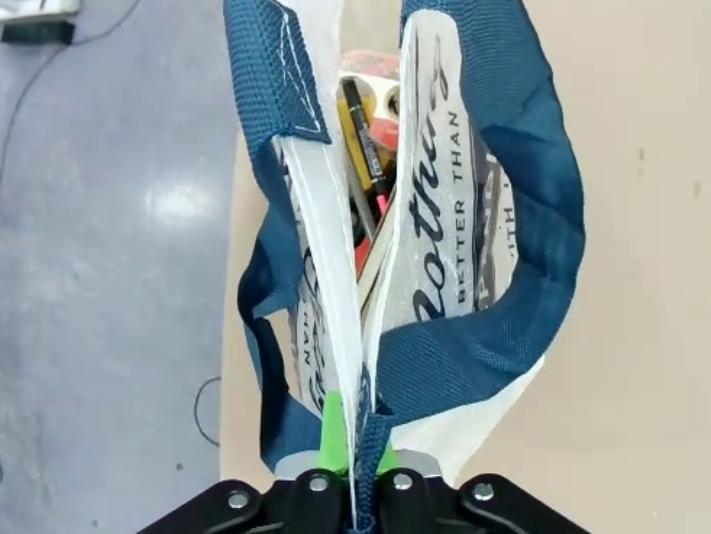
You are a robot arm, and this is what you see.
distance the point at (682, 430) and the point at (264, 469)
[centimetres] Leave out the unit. 38
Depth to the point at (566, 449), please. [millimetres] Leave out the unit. 403
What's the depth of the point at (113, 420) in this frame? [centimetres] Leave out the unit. 144
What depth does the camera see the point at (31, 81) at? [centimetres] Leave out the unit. 134
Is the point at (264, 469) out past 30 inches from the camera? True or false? false
